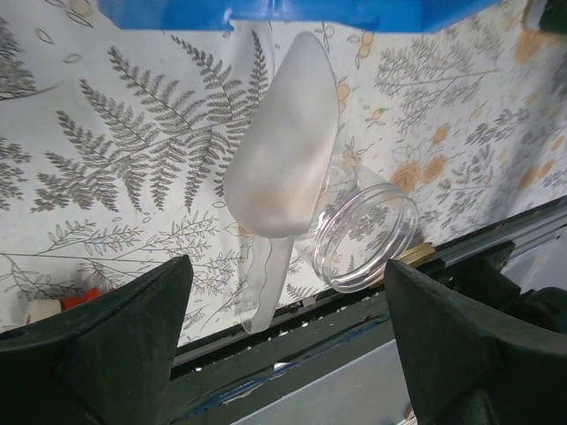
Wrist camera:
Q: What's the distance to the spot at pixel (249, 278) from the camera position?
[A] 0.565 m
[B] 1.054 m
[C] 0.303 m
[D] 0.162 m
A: C
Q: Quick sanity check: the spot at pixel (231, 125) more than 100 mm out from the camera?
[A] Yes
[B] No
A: A
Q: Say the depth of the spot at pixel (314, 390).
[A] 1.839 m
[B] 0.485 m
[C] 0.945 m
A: B
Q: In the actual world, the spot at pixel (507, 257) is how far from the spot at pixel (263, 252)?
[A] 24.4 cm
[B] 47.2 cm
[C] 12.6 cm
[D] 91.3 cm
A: B
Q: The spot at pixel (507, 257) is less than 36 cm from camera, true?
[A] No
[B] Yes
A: A
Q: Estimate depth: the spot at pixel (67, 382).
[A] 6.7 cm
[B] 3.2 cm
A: A
